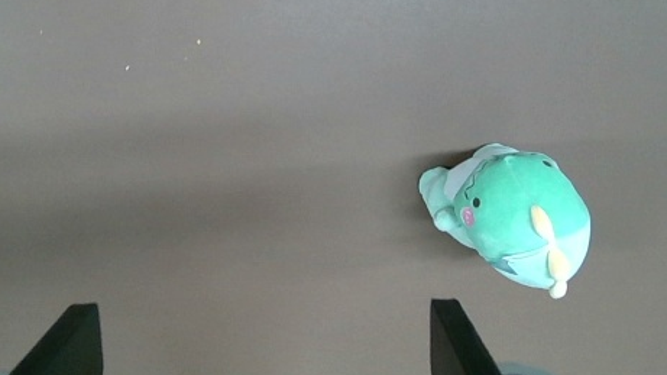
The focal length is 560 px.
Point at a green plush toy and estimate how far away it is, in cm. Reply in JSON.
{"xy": [510, 220], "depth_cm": 43.8}
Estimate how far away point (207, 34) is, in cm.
59.2
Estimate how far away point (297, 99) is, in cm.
60.2
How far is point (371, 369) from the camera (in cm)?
64.2
